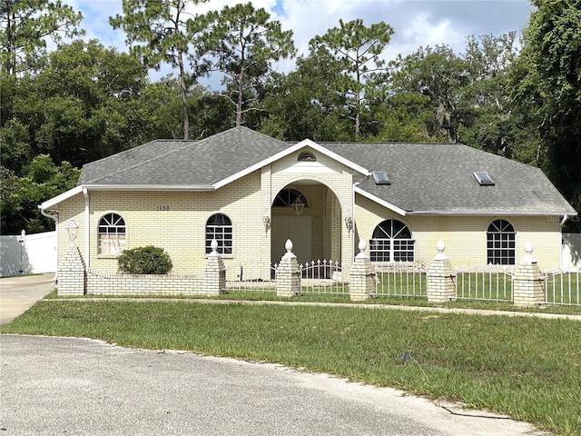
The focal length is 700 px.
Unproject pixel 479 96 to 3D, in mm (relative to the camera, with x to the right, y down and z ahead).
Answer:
(15800, -10117, 58438)

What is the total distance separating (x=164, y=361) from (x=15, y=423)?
3.64 meters

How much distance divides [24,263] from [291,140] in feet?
61.9

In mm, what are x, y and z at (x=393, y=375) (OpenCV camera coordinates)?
(1287, 1967, 8742)

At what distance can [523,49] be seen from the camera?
108 feet

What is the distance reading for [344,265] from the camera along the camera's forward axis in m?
23.0

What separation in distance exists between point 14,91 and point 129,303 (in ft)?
89.1

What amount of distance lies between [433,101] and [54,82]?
33086 mm

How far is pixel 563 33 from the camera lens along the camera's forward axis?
24.1 m

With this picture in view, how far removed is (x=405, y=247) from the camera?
2619 cm

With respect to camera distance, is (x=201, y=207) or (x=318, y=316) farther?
(x=201, y=207)

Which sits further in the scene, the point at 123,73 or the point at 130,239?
the point at 123,73

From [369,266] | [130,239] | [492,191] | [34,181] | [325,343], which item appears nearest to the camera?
[325,343]

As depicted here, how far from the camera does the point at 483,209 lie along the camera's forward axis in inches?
1025

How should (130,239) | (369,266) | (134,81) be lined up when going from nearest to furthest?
(369,266)
(130,239)
(134,81)

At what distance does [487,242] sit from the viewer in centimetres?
2650

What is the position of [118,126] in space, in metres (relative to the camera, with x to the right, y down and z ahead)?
(-9.86, -5.23, 40.12)

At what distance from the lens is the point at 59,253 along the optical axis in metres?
23.5

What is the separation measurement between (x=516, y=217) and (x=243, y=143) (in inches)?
424

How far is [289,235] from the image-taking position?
26.0 meters

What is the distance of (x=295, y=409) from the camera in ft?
23.6

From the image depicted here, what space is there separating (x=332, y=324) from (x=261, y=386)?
5229 millimetres

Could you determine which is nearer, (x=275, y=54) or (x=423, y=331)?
(x=423, y=331)
